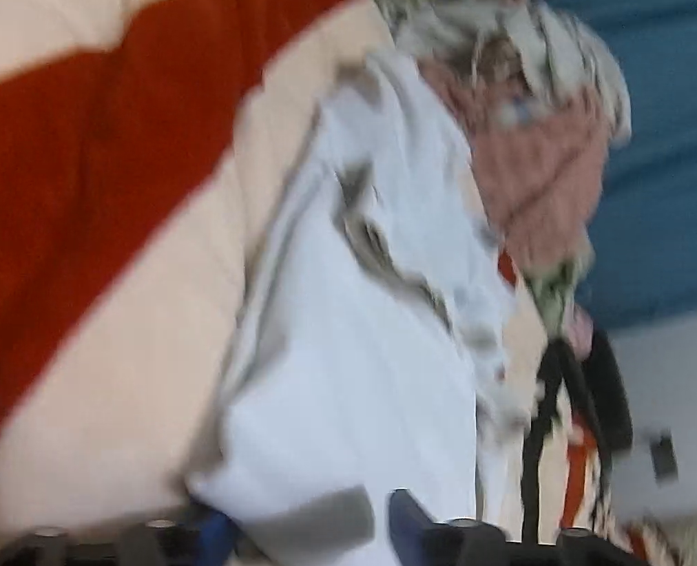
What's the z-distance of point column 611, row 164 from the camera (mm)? That's 1626 millimeters.
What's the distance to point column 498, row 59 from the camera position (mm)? 1048 millimeters, roughly.
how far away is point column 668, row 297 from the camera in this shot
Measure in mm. Its depth is about 1926 millimeters.
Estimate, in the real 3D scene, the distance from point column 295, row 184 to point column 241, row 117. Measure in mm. Just about 42 millimeters.
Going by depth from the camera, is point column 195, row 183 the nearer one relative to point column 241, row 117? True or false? true
